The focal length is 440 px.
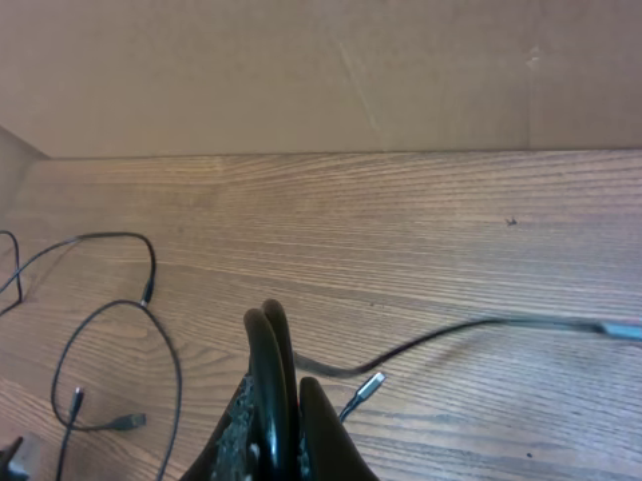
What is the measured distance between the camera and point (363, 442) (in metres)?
0.38

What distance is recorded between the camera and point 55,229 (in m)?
0.70

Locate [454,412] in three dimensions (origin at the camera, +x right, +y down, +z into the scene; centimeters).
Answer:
(10.9, 14.2, 36.6)

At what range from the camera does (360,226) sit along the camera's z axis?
1.545ft

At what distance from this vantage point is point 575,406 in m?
0.34

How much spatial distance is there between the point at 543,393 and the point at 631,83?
0.799ft

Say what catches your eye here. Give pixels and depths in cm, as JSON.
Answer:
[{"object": "brown wall", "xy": [269, 67], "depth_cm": 41.2}]

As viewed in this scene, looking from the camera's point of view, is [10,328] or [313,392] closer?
[313,392]

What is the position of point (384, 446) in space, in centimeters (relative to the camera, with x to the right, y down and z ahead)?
(5.4, 17.7, 37.5)

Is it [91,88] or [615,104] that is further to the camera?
[91,88]

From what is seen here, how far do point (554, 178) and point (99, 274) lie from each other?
1.910 feet

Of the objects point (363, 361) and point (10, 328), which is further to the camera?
point (10, 328)

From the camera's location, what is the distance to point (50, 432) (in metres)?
0.53

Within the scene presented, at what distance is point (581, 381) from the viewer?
341 millimetres

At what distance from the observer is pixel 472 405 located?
1.189ft

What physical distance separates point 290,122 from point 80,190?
1.451 feet

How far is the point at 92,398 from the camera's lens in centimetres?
52.4

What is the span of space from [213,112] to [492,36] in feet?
1.03
